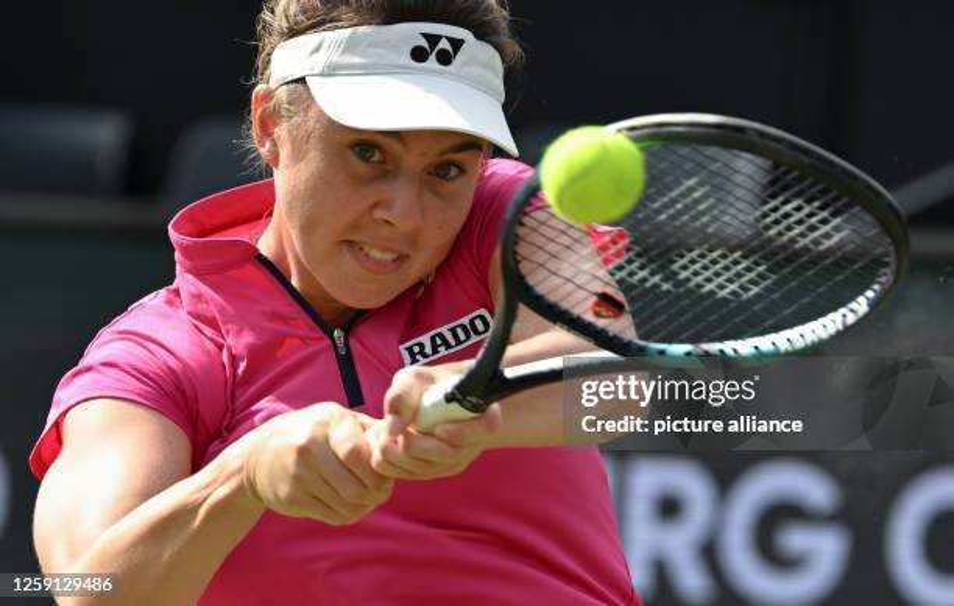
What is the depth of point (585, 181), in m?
7.362
